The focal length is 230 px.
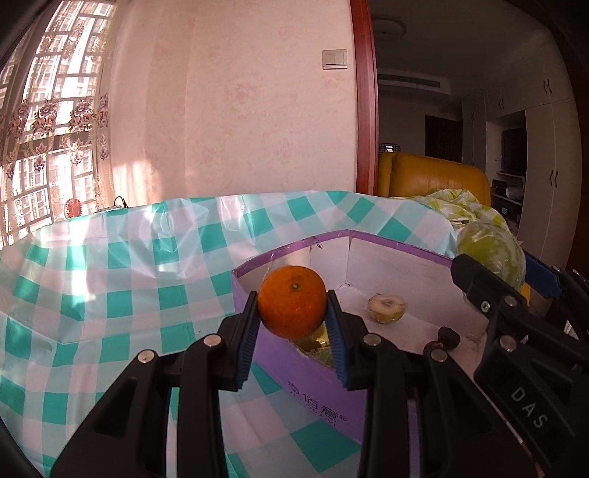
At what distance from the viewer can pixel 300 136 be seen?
74.4cm

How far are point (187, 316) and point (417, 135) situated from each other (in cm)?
486.8

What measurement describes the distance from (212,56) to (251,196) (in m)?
0.81

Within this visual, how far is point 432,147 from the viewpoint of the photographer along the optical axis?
3.66m

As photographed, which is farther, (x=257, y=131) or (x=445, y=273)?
(x=257, y=131)

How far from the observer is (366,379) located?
0.06 meters

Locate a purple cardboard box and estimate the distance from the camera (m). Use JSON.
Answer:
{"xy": [313, 382], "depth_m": 0.150}

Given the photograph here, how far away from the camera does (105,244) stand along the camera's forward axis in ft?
1.17

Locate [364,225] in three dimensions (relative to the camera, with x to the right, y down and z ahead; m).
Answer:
(0.146, -0.035, 0.452)

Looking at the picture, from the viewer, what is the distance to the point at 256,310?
0.340 ft

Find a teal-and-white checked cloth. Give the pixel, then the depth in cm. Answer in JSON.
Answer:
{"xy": [110, 294], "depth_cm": 32.3}

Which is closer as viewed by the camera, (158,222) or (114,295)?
(114,295)

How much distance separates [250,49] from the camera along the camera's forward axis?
0.67 metres

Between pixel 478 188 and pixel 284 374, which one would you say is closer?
pixel 284 374

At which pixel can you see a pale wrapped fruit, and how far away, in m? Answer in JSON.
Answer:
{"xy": [387, 308], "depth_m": 0.312}

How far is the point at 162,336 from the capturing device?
0.28m

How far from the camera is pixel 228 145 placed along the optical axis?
33.28 inches

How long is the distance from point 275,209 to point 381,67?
418.3 cm

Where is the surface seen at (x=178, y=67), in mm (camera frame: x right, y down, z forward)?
(-533, -811, 716)

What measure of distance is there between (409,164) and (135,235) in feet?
4.60
